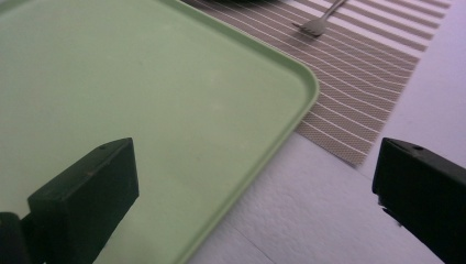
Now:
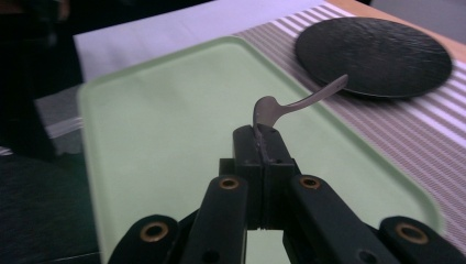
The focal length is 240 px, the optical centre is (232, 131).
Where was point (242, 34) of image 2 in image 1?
out of view
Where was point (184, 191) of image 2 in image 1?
[67, 139]
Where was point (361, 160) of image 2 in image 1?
[247, 56]
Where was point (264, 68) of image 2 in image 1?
out of view
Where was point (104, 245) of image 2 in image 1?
out of view
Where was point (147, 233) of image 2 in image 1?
on the gripper
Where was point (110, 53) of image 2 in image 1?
out of view
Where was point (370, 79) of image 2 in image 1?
out of view
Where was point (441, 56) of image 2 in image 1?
out of view
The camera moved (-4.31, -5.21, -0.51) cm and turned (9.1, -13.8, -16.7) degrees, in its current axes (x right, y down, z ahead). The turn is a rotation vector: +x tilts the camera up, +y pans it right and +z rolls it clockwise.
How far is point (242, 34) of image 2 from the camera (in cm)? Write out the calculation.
Match in image 1: out of view, so can't triangulate
Estimated depth ≈ 43.4 cm
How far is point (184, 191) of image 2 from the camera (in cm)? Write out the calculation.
Match in image 1: (67, 139)
Lens distortion: small
Without the rotation = (67, 139) rotated by (-9.1, 13.8, 16.7) degrees = (139, 139)
Parallax in y = 139 − 191 = -52 px
Pixels from centre = 139 − 131 = 8 px
Depth = (focal length × move down − pixels from centre × move ahead) / parallax = (240 × (-5.21) − 8 × (-0.51)) / (-52) = (-1250.4 − (-4.08)) / (-52) = -1246.32 / (-52) = 24.0 cm
